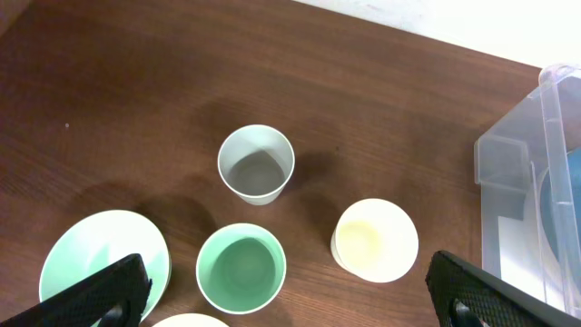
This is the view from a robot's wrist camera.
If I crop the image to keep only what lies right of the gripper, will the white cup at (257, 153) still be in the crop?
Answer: no
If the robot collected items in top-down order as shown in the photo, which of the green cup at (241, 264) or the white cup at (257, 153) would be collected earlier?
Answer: the white cup
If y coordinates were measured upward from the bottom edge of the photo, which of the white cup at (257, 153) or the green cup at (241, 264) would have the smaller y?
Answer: the green cup
